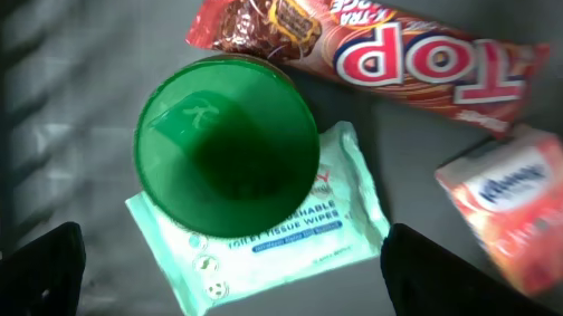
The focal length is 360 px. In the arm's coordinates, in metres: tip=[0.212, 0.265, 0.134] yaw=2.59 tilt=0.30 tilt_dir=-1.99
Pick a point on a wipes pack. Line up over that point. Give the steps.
Wipes pack: at (219, 269)
Spot straight below the gripper: (231, 194)
Gap right in the picture ≈ -0.008 m
Gap up in the picture ≈ -0.069 m
Picture right, in the arm's axes = (cos(yaw), sin(yaw)) = (cos(2.59), sin(2.59)) = (-0.852, 0.524)
Picture up, in the arm's axes = (-sin(yaw), cos(yaw)) = (-0.524, -0.852)
Move = gap right × picture right + gap up × picture up = -0.008 × (-0.852, 0.524) + (-0.069) × (-0.524, -0.852) = (0.043, 0.055) m
Goal = tip + move = (0.212, 0.265) + (0.043, 0.055) = (0.255, 0.320) m
Length of the move = √(0.043² + 0.055²) = 0.070 m
Already lined up (within 0.02 m)? 0.070 ≥ 0.02, so no
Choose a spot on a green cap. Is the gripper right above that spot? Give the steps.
Green cap: at (226, 139)
Spot straight below the gripper: (231, 194)
Gap right in the picture ≈ -0.002 m
Gap up in the picture ≈ 0.020 m
Picture right, in the arm's axes = (cos(yaw), sin(yaw)) = (cos(2.59), sin(2.59)) = (-0.852, 0.524)
Picture up, in the arm's axes = (-sin(yaw), cos(yaw)) = (-0.524, -0.852)
Move = gap right × picture right + gap up × picture up = -0.002 × (-0.852, 0.524) + 0.020 × (-0.524, -0.852) = (-0.009, -0.018) m
Goal = tip + move = (0.212, 0.265) + (-0.009, -0.018) = (0.203, 0.247) m
Length of the move = √((-0.009)² + (-0.018)²) = 0.02012 m
Lined up (within 0.02 m)? 0.02012 ≥ 0.02, so no
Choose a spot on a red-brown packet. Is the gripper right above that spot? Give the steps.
Red-brown packet: at (280, 19)
Spot straight below the gripper: (231, 194)
Gap right in the picture ≈ 0.023 m
Gap up in the picture ≈ 0.068 m
Picture right, in the arm's axes = (cos(yaw), sin(yaw)) = (cos(2.59), sin(2.59)) = (-0.852, 0.524)
Picture up, in the arm's axes = (-sin(yaw), cos(yaw)) = (-0.524, -0.852)
Move = gap right × picture right + gap up × picture up = 0.023 × (-0.852, 0.524) + 0.068 × (-0.524, -0.852) = (-0.055, -0.046) m
Goal = tip + move = (0.212, 0.265) + (-0.055, -0.046) = (0.157, 0.219) m
Length of the move = √((-0.055)² + (-0.046)²) = 0.072 m
Lined up (within 0.02 m)? 0.072 ≥ 0.02, so no
